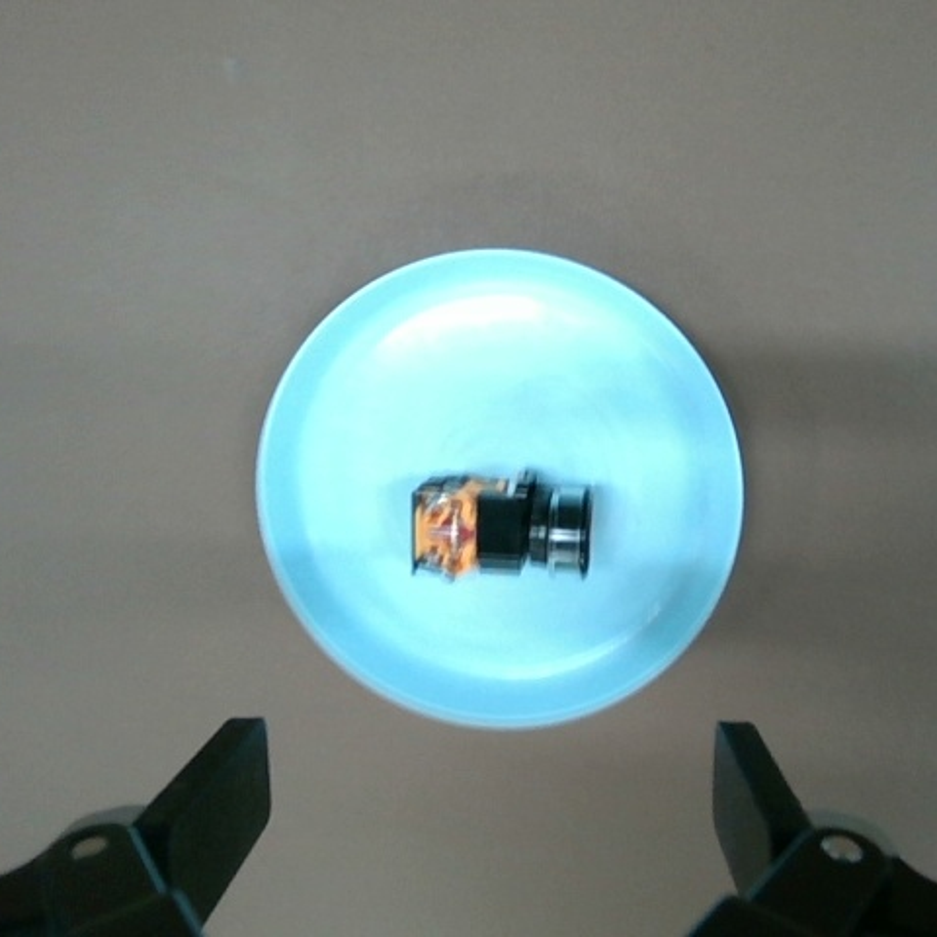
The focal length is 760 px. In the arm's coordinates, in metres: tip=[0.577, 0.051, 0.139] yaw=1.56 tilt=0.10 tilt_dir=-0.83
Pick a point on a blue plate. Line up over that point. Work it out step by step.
Blue plate: at (483, 362)
Spot straight below the gripper: (540, 575)
Offset right in the image ≈ -0.019 m
Offset up in the image ≈ 0.086 m
Image right, in the arm's axes = (cos(yaw), sin(yaw)) = (cos(1.56), sin(1.56)) = (0.011, 1.000)
Image up, in the arm's axes = (-sin(yaw), cos(yaw)) = (-1.000, 0.011)
Move = offset right × image right + offset up × image up = -0.019 × (0.011, 1.000) + 0.086 × (-1.000, 0.011) = (-0.086, -0.018) m
Goal = tip + move = (0.577, 0.051) + (-0.086, -0.018) = (0.491, 0.033) m
Distance to move = √((-0.086)² + (-0.018)²) = 0.088 m
Lined up already (within 0.02 m)? 0.088 ≥ 0.02, so no
